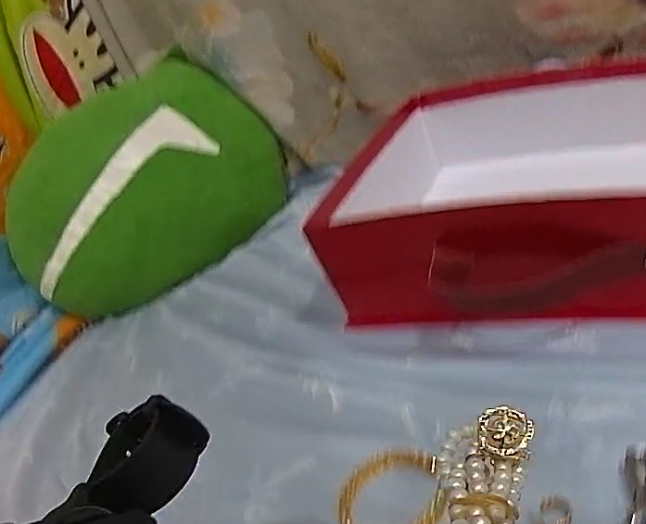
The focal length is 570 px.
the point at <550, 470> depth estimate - 25.8 centimetres.
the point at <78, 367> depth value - 63.3 centimetres.
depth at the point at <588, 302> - 33.1 centimetres.
